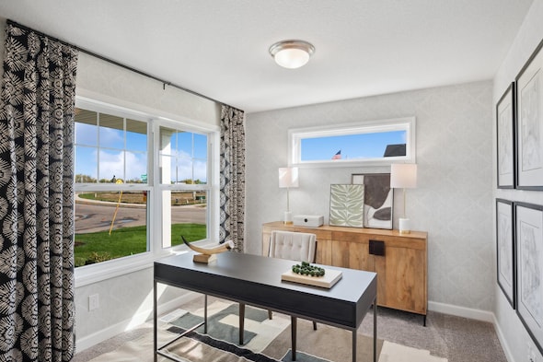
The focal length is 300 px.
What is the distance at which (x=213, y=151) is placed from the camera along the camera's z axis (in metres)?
4.16

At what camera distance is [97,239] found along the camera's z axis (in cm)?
582

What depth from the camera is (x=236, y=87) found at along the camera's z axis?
11.2ft

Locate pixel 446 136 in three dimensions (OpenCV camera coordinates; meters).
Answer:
(1.94, -0.49, 3.30)

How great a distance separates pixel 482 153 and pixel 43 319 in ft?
13.6

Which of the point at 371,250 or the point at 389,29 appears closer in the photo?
the point at 389,29

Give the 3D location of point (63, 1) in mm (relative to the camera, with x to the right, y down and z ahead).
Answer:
(-1262, -1088, 1873)

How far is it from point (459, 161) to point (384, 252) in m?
1.29

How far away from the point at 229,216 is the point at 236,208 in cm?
18

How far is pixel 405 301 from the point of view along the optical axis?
3043 millimetres

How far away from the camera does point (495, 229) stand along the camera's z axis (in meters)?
2.89

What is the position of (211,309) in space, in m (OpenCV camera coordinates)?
(-0.66, 1.41, 3.35)

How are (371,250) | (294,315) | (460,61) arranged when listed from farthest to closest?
(371,250) → (460,61) → (294,315)

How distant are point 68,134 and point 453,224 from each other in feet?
12.3

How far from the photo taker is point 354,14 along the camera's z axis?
1.94m

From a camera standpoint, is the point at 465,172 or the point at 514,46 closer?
the point at 514,46

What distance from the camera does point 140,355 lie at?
8.06ft

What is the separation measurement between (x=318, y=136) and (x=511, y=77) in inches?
86.3

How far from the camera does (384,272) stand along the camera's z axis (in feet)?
10.3

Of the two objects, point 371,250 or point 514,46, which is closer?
point 514,46

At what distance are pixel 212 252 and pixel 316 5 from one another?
6.17ft

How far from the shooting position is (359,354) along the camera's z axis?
243cm

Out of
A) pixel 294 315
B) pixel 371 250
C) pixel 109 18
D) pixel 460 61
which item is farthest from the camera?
pixel 371 250
